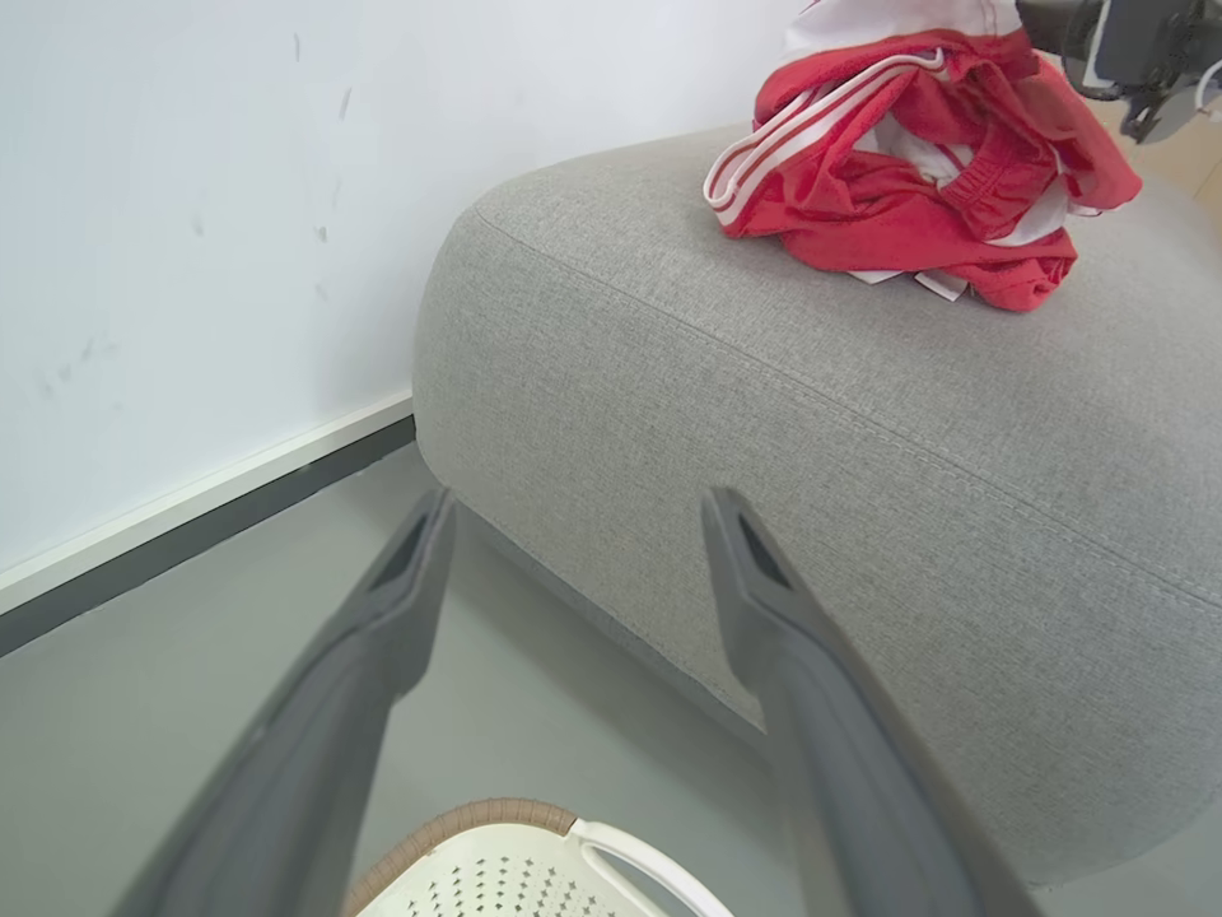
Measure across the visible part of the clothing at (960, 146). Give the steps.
Actual size ~ 19.7 cm
Opposite edges: (759, 92), (1134, 194)
Size in the image = sqrt((1134 - 759)**2 + (194 - 92)**2) = 389 px
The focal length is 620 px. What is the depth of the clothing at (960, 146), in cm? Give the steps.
Depth = focal length * actual size / size in the image = 620 * 19.7 / 389 = 31.4 cm
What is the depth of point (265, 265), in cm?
46.0
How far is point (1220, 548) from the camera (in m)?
0.258
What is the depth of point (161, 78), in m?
0.348
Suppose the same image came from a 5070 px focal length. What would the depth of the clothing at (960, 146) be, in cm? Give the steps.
Depth = focal length * actual size / size in the image = 5070 * 19.7 / 389 = 256.8 cm
